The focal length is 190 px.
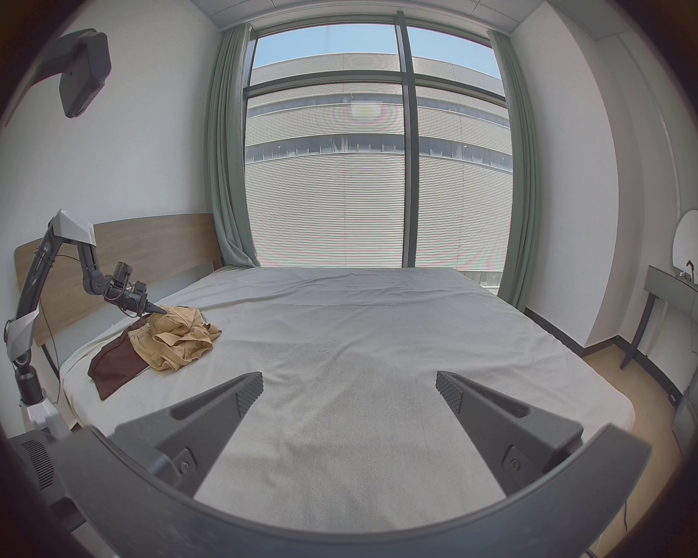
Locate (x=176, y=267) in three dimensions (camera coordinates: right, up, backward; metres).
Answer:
(-1.156, 0.076, -0.988)

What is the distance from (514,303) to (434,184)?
3.982ft

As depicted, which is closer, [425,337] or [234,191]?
[425,337]

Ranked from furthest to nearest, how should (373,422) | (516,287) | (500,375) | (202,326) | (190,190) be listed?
(516,287), (190,190), (202,326), (500,375), (373,422)

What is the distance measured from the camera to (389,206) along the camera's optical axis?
144.7 centimetres

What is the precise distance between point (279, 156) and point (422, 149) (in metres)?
1.133

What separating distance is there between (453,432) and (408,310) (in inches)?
20.21

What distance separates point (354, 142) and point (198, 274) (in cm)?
159.8

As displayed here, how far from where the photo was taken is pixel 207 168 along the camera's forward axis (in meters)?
1.193

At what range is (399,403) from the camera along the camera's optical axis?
1.124ft

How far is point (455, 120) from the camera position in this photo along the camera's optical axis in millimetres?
1110

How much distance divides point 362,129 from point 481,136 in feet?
3.245

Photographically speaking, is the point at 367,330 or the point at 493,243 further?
the point at 493,243

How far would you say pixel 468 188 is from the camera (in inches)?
49.43

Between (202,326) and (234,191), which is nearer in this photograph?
(202,326)

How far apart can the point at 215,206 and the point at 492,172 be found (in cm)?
225.5

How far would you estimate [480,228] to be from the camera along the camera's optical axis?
1.333 m

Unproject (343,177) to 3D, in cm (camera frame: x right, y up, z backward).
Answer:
(-4.5, 79.6, -137.2)

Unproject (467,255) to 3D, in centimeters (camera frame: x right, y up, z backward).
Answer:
(98.9, 19.7, -140.8)

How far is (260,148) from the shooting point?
1.286 m

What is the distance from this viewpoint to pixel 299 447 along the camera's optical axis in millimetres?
257

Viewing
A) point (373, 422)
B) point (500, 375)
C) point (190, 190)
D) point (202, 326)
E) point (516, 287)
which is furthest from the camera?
point (516, 287)

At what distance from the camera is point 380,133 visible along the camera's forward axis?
126.9 centimetres
